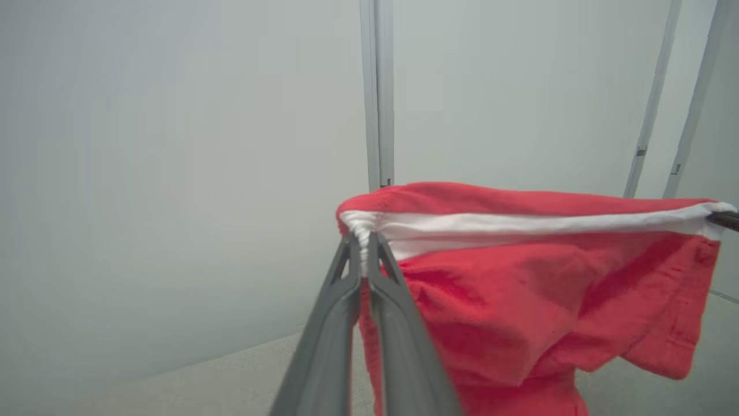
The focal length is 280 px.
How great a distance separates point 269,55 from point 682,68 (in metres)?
1.13

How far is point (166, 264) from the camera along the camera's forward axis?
1.802 feet

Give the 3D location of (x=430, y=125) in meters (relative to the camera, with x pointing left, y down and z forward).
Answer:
(-0.144, -0.230, 0.679)

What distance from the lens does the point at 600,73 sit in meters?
0.80

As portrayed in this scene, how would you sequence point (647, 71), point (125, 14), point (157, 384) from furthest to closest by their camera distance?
point (647, 71), point (125, 14), point (157, 384)

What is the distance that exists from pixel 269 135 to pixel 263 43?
0.16m

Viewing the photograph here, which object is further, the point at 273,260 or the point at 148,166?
the point at 273,260

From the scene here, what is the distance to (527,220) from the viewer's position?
0.419ft

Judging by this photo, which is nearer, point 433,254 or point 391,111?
point 433,254

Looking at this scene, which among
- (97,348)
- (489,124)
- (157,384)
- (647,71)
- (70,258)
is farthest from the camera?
(647,71)

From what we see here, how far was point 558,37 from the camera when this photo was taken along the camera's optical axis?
2.331 feet

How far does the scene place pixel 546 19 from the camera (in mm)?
679

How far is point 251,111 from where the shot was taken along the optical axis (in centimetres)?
52.1

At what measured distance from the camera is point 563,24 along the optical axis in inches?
27.54

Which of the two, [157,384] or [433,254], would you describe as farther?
[157,384]

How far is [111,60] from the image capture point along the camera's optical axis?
41.9 cm

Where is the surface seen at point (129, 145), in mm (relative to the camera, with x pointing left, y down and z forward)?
(408, -128, 465)

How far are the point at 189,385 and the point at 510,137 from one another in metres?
0.86

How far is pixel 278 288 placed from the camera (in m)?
0.66

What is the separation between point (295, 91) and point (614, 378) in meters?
0.64

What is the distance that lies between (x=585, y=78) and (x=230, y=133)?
953 millimetres

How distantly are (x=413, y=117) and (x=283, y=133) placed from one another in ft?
0.97

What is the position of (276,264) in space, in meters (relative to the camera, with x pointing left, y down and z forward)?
(0.213, 0.098, 0.641)
